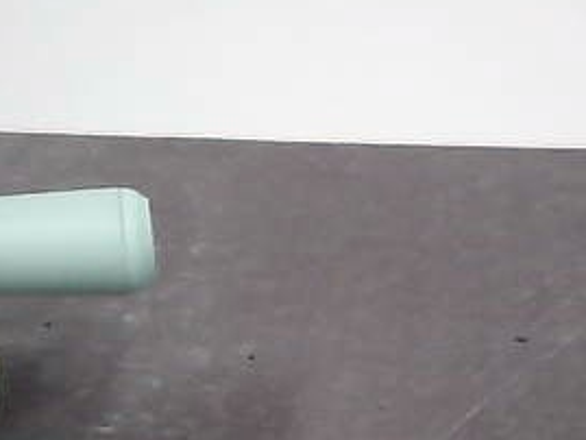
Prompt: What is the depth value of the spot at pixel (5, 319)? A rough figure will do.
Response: around 47 centimeters

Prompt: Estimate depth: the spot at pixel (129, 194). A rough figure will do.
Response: around 30 centimeters

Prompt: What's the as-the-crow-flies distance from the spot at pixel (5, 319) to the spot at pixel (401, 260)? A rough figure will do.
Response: around 21 centimeters

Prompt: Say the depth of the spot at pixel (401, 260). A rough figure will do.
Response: around 54 centimeters

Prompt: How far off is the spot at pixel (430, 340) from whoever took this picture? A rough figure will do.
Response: around 45 centimeters

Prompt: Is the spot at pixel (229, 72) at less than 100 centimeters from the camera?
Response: yes

